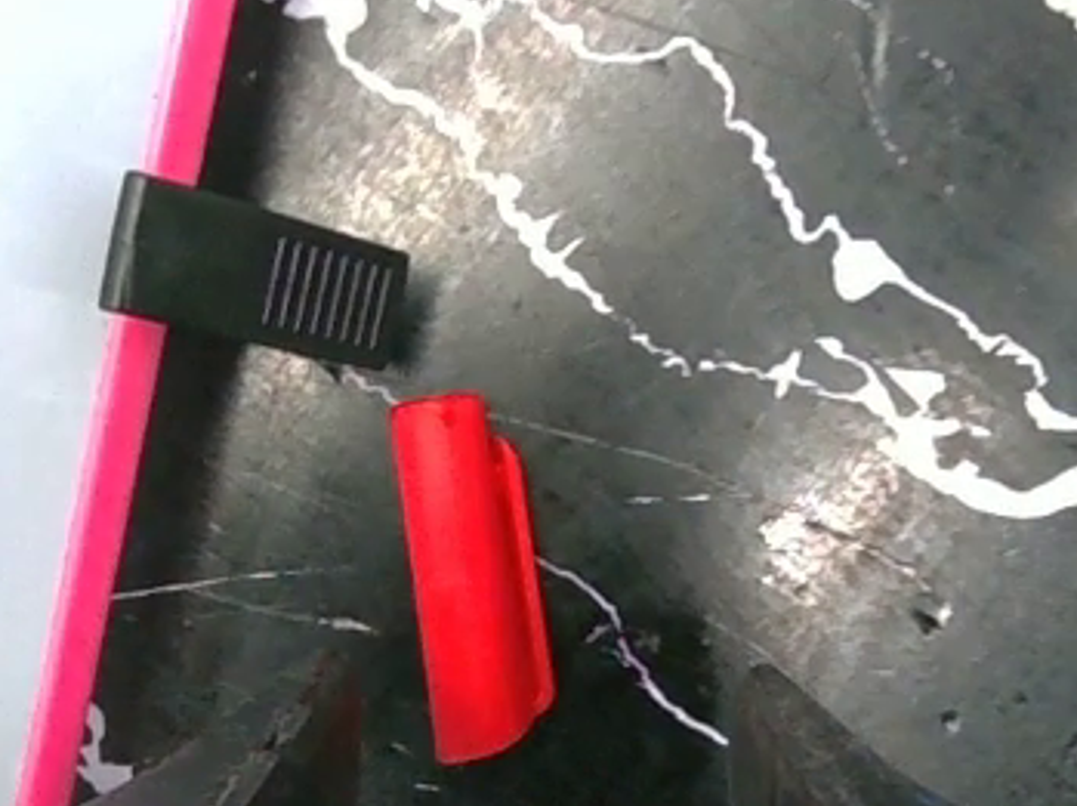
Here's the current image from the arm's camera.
the red marker cap at (470, 541) grasp width: 14 millimetres
depth reading for the red marker cap at (470, 541): 152 millimetres
the red marker cap at (470, 541) len: 41 millimetres
